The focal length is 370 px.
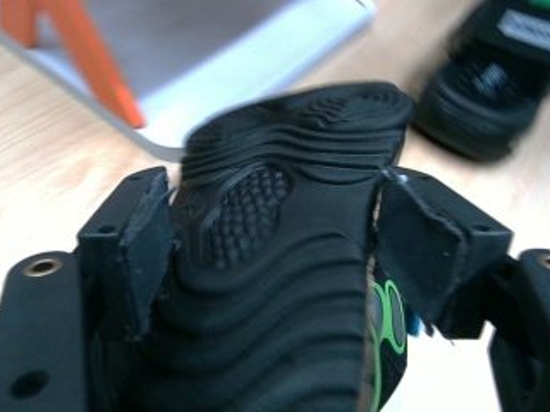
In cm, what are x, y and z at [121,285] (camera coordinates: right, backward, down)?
(-3.1, -7.3, 1.6)

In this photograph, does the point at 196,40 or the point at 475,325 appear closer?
the point at 475,325

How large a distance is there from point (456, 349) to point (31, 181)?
8.81 inches

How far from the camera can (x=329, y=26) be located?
0.971 ft

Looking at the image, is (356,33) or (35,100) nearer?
(35,100)

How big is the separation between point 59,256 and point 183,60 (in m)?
0.211

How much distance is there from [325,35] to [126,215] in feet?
0.849

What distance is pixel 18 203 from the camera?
18.0 centimetres

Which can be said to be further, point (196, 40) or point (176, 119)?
point (196, 40)

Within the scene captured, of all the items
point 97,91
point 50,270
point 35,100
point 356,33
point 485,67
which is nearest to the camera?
point 50,270

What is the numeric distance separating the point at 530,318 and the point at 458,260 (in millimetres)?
16

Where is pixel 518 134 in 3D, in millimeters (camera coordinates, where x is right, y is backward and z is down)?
(140, -224, -41)

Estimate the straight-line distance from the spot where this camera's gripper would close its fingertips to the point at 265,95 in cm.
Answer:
15.0

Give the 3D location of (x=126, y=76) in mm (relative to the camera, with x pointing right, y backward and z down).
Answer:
(-95, -233, -83)

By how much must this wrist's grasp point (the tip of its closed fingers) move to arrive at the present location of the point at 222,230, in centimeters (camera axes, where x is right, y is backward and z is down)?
(-1.6, -2.4, 1.3)

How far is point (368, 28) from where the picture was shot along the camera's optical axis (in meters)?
0.323

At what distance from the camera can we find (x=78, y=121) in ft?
0.716

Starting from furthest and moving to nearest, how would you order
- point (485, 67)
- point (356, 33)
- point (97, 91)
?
point (356, 33) > point (485, 67) > point (97, 91)

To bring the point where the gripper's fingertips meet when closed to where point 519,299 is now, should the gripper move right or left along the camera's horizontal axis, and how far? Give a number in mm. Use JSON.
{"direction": "right", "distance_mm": 46}

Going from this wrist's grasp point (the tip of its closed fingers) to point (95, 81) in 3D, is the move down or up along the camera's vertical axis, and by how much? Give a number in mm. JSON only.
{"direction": "up", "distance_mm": 64}

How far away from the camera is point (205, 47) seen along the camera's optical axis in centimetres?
26.2

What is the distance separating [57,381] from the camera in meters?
0.045

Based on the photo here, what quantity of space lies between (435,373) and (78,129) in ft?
0.740

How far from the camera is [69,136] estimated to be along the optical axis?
0.690 feet

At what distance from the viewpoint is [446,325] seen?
82 mm

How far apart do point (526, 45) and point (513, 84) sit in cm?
4.9

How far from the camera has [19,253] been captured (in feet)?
0.542
